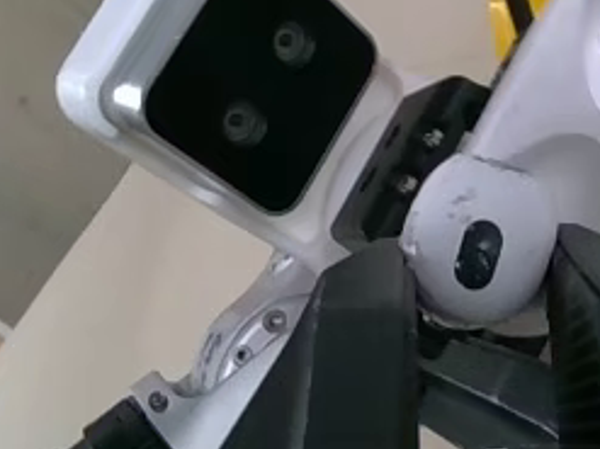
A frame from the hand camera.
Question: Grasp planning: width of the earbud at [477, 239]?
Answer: 1.6 cm

